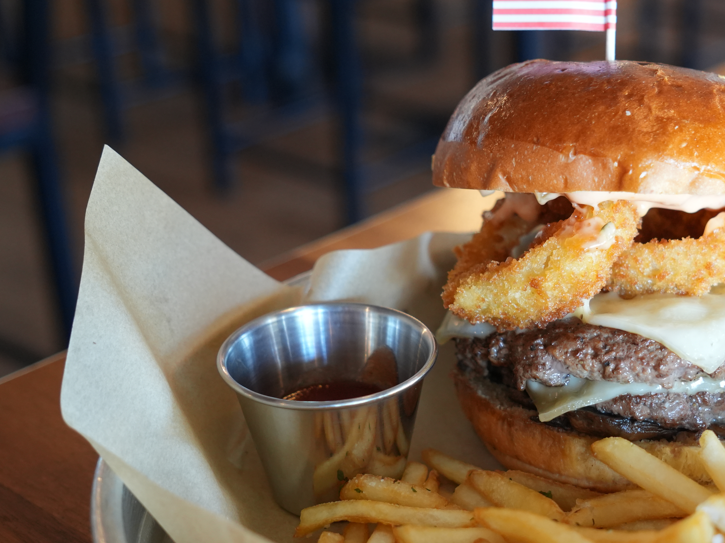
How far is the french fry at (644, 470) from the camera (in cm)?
36.3
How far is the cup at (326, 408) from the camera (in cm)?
39.9
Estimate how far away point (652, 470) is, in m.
0.36
